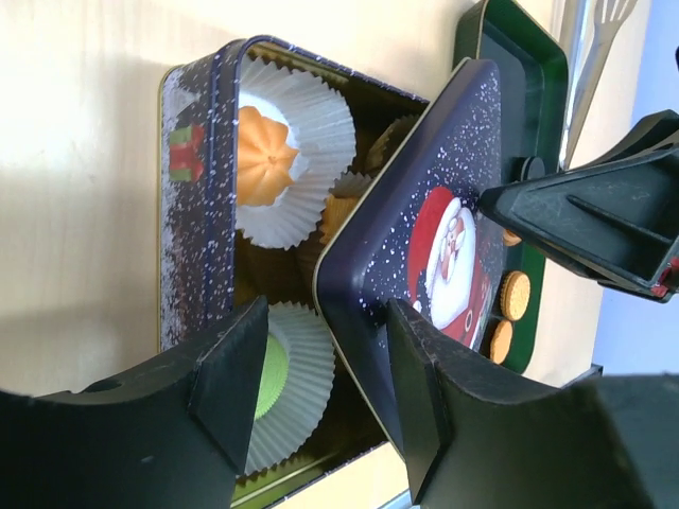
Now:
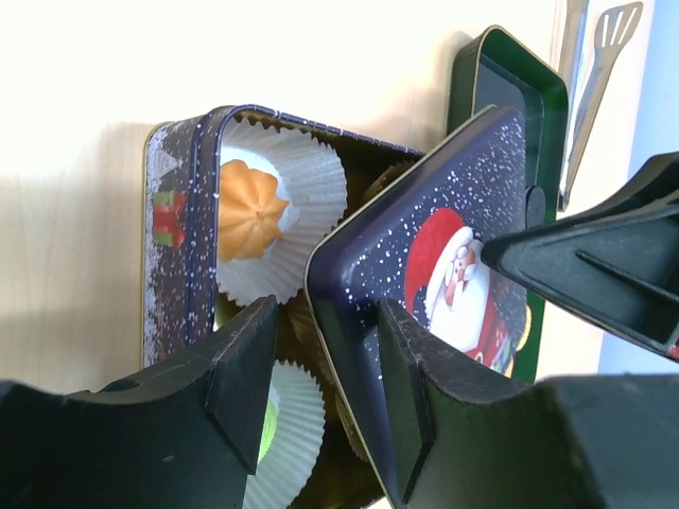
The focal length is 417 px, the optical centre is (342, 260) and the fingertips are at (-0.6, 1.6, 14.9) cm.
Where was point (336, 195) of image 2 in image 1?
[345, 144]
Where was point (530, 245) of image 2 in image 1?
[525, 189]
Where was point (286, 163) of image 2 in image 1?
[296, 112]
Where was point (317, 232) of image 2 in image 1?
[327, 178]
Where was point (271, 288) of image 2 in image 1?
[283, 232]
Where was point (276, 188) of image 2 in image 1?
[286, 136]
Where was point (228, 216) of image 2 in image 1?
[242, 159]
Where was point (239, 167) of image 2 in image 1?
[251, 112]
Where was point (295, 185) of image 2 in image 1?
[304, 134]
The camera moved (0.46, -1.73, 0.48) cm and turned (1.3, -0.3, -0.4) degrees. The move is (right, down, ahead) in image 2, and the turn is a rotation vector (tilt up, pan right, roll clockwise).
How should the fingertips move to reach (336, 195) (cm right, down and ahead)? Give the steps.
Same point in image 1: (345, 144)
Lens distortion: small
Corrected for the turn = (345, 144) rotated by (-1.3, 0.3, 0.4) degrees = (348, 154)
Parallax in y = 154 - 195 = -41 px
Pixels from centre = 154 - 260 = -106 px
Depth = (focal length · move down - pixels from centre · move ahead) / parallax = (417 · (-1.73) - (-106) · 0.48) / (-41) = (-721.41 - (-50.88)) / (-41) = -670.53 / (-41) = 16.4 cm
Right of the camera = (x - centre x) · depth / focal length = (336 - 342) · 16.4 / 417 = -0.2 cm
Down from the camera = (y - centre y) · depth / focal length = (195 - 260) · 16.4 / 417 = -2.6 cm
From the fingertips = (right, down, depth) - fingertips = (-0.2, -2.6, 16.4) - (-0.6, 1.6, 14.9) = (0.4, -4.2, 1.5) cm
Between the fingers? no
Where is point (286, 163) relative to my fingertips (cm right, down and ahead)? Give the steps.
Same point in image 1: (296, 112)
Lens distortion: small
Corrected for the turn = (296, 112) rotated by (-1.3, 0.3, 0.4) degrees = (300, 122)
Parallax in y = 122 - 163 = -41 px
Pixels from centre = 122 - 260 = -138 px
Depth = (focal length · move down - pixels from centre · move ahead) / parallax = (417 · (-1.73) - (-138) · 0.48) / (-41) = (-721.41 - (-66.24)) / (-41) = -655.17 / (-41) = 16.0 cm
Right of the camera = (x - centre x) · depth / focal length = (286 - 342) · 16.0 / 417 = -2.1 cm
Down from the camera = (y - centre y) · depth / focal length = (163 - 260) · 16.0 / 417 = -3.7 cm
From the fingertips = (right, down, depth) - fingertips = (-2.1, -3.7, 16.0) - (-0.6, 1.6, 14.9) = (-1.5, -5.3, 1.1) cm
Between the fingers? no
